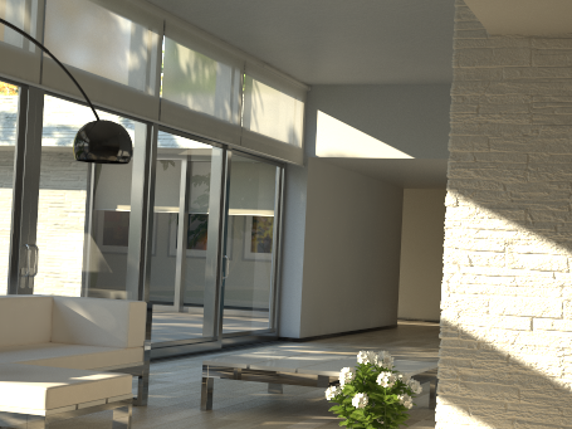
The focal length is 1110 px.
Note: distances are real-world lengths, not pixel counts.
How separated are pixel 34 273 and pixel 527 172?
4215 mm

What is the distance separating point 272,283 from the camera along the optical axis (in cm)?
1308

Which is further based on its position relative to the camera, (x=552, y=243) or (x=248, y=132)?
(x=248, y=132)

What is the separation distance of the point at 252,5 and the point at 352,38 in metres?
1.45

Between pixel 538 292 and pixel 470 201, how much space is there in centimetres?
48

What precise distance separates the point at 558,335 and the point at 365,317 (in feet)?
36.8

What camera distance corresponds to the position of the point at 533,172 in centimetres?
470

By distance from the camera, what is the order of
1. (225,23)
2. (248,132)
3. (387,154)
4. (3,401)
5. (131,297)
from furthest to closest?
(387,154)
(248,132)
(225,23)
(131,297)
(3,401)

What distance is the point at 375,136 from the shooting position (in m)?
13.0

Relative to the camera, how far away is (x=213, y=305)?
11236 mm

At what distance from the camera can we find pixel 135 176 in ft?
30.7

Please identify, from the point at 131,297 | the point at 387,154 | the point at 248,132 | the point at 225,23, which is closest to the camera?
the point at 131,297

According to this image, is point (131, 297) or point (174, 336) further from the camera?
point (174, 336)

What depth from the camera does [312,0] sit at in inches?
355

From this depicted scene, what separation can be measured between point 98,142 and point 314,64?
6955mm

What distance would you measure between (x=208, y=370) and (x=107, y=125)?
2167 millimetres

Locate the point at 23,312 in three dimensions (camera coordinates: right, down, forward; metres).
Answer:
(-1.55, 0.58, 6.55)

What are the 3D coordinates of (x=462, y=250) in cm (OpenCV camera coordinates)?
(76, 16, 479)

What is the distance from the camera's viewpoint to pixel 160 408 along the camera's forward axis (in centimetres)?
685

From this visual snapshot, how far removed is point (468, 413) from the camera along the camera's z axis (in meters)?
4.73

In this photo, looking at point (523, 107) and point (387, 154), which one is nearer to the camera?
point (523, 107)

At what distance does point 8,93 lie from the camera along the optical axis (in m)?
7.59

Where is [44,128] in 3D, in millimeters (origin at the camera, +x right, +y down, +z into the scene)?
(-1742, -616, 8032)
